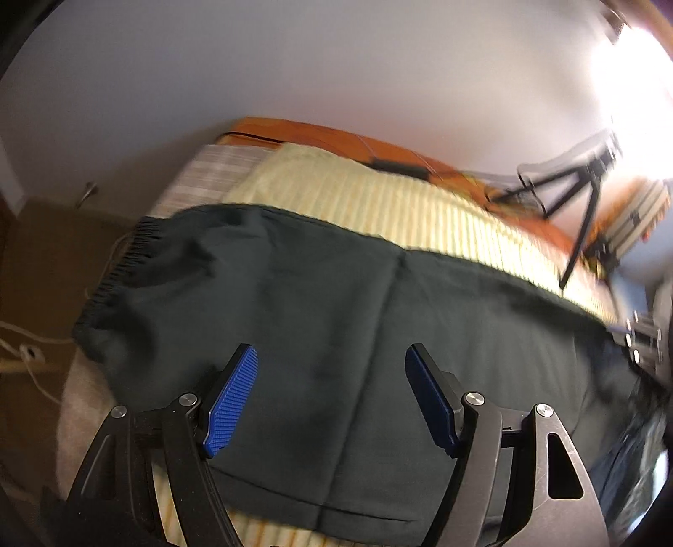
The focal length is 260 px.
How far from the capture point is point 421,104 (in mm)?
257

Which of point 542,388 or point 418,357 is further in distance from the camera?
point 542,388

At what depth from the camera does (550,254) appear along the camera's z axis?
0.27 m

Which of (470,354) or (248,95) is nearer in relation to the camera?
(470,354)

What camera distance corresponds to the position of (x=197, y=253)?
0.14m

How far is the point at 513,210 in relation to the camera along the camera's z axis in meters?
0.29

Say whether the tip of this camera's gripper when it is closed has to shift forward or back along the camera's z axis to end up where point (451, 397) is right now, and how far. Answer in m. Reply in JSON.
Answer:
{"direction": "back", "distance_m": 0.058}

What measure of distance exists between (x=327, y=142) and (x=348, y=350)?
23.9 cm

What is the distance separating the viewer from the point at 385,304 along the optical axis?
17.1 cm

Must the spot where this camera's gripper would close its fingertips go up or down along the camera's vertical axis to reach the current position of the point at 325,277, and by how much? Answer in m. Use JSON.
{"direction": "up", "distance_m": 0.035}

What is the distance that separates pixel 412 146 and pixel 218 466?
0.38 metres

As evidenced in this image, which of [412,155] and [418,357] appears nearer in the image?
[418,357]

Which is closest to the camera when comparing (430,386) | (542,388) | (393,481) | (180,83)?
(430,386)

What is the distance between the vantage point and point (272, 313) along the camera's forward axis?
151mm

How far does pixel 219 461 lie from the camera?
96 mm

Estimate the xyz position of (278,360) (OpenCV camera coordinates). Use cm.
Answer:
(-3.1, 4.6, 13.8)

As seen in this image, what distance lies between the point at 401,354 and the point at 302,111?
1.015 feet

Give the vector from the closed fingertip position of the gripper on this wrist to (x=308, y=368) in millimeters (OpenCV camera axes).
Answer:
(-14, 16, 10)

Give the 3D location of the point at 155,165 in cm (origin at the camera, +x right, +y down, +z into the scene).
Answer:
(-33.8, -21.3, 37.3)

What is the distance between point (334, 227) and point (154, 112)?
377 millimetres

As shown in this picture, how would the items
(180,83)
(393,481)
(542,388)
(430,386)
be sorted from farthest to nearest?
1. (180,83)
2. (542,388)
3. (393,481)
4. (430,386)

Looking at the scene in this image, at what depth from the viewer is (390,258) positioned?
19.1cm

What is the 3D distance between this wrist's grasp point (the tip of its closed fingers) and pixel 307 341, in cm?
2.4

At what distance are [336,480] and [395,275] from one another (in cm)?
14.0

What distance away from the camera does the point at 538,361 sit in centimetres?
17.2

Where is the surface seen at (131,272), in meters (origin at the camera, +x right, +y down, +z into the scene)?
(-0.128, -0.004, 0.128)

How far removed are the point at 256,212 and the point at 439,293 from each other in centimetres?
15.0
